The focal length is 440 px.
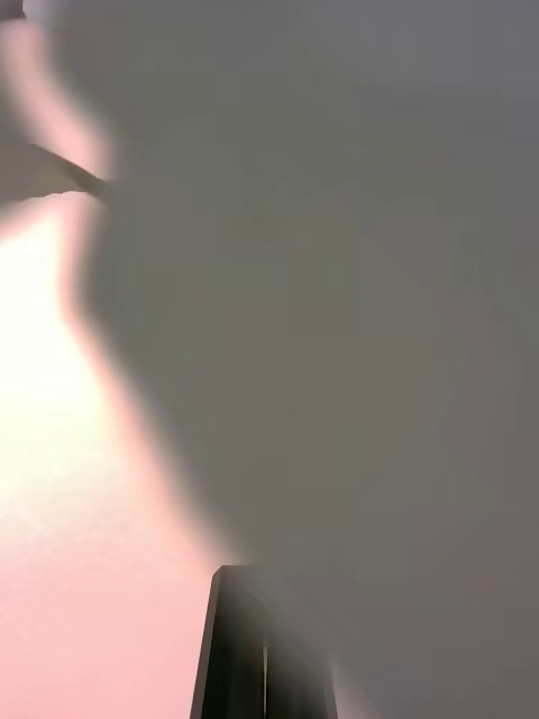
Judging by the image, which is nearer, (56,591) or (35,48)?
(56,591)

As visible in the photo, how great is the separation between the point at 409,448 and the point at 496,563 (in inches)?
3.03

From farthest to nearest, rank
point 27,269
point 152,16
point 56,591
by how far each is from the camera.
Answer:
1. point 152,16
2. point 27,269
3. point 56,591

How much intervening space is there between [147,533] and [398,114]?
30.2 centimetres

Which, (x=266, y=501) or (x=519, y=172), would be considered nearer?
(x=266, y=501)

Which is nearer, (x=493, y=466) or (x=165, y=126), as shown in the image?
(x=493, y=466)

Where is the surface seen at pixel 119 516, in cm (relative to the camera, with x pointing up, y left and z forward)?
(-8.6, 8.1, 24.2)

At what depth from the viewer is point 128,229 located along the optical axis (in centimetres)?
27.1

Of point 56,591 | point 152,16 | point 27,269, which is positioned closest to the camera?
point 56,591

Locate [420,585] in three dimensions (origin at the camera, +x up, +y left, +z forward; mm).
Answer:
(-123, -83, 237)

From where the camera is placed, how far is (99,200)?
27.5 cm

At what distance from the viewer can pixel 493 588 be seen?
23.7 centimetres

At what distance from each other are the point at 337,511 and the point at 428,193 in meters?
0.20

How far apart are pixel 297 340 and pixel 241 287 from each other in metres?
0.05

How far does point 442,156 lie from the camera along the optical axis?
0.28 metres

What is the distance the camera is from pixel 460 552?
0.24 m

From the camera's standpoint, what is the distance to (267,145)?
0.924 ft

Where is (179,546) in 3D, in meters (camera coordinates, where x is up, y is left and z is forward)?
(-0.102, 0.048, 0.239)

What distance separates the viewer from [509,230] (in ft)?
0.90

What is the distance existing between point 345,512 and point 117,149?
26.3 cm

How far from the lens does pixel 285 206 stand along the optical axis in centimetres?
27.5

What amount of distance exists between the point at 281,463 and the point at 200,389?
6.2cm

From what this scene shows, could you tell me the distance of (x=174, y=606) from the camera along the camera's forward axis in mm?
234
